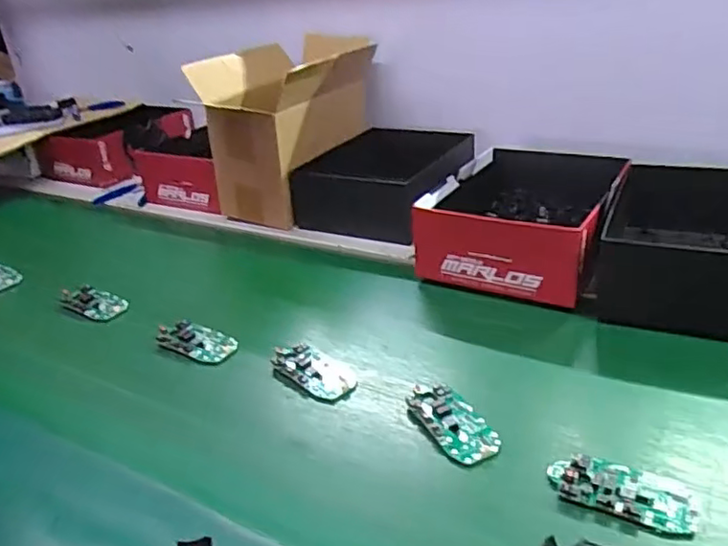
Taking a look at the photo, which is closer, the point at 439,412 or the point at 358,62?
the point at 439,412

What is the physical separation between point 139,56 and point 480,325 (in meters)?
0.943

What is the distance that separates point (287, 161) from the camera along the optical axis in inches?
32.95

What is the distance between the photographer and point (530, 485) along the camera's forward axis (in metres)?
0.459

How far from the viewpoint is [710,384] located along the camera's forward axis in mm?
538

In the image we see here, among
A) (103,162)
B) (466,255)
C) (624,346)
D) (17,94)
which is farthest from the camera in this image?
(17,94)

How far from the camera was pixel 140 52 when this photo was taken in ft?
4.080

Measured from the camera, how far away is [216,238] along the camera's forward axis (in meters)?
1.018

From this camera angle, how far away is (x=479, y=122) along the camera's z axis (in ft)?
3.087

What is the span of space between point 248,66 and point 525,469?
0.713 metres

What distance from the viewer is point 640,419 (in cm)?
50.4

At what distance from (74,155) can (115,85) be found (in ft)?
0.701

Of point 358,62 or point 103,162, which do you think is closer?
point 358,62

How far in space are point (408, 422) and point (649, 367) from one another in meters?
0.225

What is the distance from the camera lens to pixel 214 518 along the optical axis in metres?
0.443

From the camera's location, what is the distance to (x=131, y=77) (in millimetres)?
1258

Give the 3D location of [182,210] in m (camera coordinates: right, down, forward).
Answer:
(-0.295, -0.102, 1.022)

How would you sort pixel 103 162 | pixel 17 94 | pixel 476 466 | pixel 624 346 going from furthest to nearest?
pixel 17 94 > pixel 103 162 > pixel 624 346 > pixel 476 466

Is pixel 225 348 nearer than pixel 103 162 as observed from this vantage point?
Yes

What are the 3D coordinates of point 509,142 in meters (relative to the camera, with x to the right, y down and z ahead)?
(0.213, -0.192, 0.923)

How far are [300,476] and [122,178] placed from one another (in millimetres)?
788

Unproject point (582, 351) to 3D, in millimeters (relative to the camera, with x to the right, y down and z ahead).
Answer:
(207, 74, 596)

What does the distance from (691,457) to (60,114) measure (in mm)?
1150
